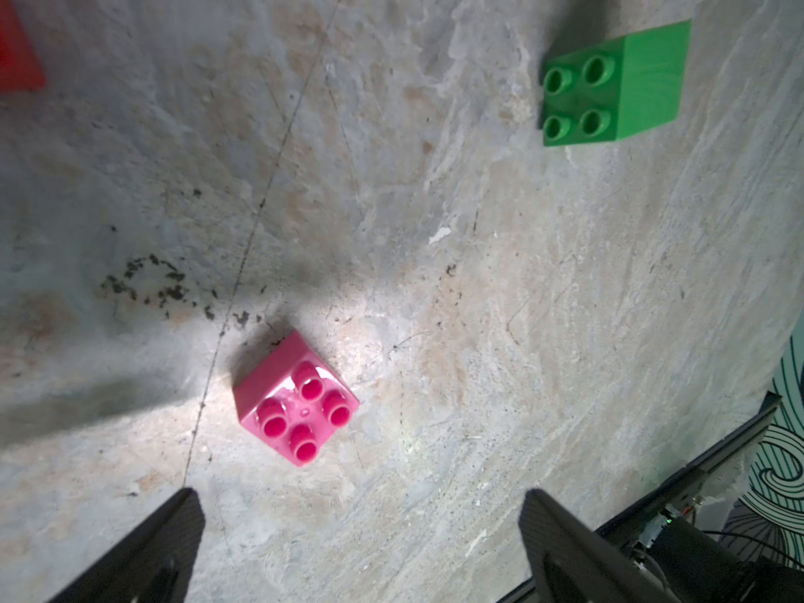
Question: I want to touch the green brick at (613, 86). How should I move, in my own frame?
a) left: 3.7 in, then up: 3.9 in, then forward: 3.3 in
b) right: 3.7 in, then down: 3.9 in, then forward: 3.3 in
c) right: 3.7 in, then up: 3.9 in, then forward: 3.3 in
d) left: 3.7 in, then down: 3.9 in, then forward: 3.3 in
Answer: c) right: 3.7 in, then up: 3.9 in, then forward: 3.3 in

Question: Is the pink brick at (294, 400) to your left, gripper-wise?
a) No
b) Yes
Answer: b) Yes

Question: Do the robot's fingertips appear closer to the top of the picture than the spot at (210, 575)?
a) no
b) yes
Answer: b) yes

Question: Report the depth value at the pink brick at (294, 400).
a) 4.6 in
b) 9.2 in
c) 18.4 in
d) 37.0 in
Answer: a) 4.6 in

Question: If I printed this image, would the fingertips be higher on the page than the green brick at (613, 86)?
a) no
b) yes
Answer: a) no

